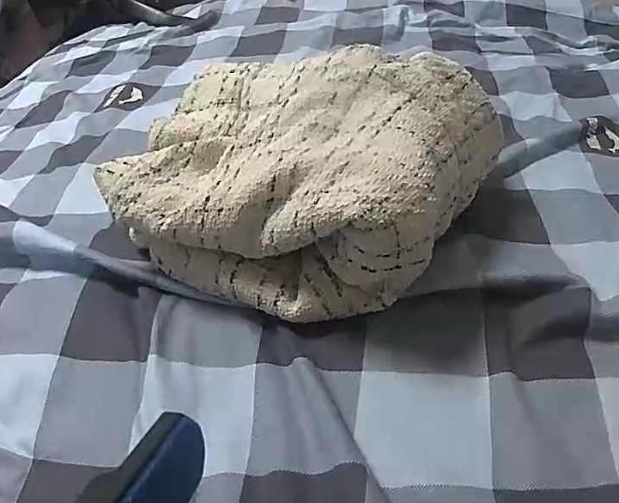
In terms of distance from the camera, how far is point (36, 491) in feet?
0.68

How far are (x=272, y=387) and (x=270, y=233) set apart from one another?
7.0cm

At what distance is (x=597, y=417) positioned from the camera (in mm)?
205

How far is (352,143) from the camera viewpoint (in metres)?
0.24

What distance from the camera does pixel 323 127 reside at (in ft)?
0.84

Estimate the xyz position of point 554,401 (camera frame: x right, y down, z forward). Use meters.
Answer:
(0.109, 0.069, 0.216)

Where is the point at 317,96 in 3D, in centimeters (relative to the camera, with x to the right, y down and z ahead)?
(0.2, -8.0, 26.9)

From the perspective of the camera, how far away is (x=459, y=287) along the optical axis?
0.27 metres

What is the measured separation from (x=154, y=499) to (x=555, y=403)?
7.45 inches

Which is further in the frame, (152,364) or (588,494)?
(152,364)

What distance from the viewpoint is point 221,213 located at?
250 mm

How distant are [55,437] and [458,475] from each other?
189mm

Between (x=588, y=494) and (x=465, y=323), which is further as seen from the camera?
(x=465, y=323)

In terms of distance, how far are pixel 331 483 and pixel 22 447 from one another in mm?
156

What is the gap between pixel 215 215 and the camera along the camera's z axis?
25.1cm

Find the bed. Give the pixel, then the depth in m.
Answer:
[421, 416], 0.219 m

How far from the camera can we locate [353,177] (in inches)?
8.95
